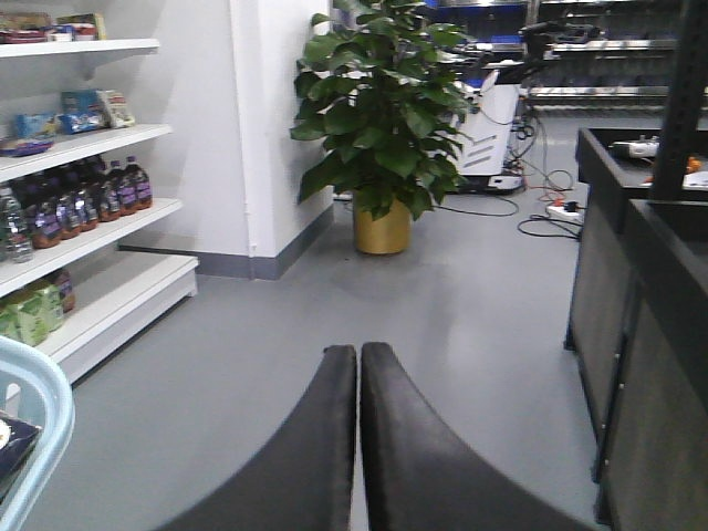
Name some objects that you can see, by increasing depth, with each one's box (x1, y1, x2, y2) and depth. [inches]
- light blue plastic basket: [0, 336, 74, 531]; 13.2 in
- snack bag: [7, 290, 49, 346]; 66.2 in
- white shelf: [0, 124, 173, 183]; 68.7 in
- dark beverage bottle: [32, 180, 62, 249]; 70.3 in
- snack bag: [28, 279, 64, 332]; 70.4 in
- dark beverage bottle: [73, 185, 98, 232]; 75.3 in
- white shelf: [0, 39, 159, 59]; 78.8 in
- dark beverage bottle: [97, 173, 121, 222]; 79.4 in
- white shelf: [38, 251, 198, 382]; 81.8 in
- dark beverage bottle: [125, 156, 153, 210]; 83.6 in
- snack bag: [97, 90, 136, 128]; 86.0 in
- white shelf: [0, 198, 181, 296]; 87.9 in
- potted green plant: [291, 0, 468, 253]; 98.0 in

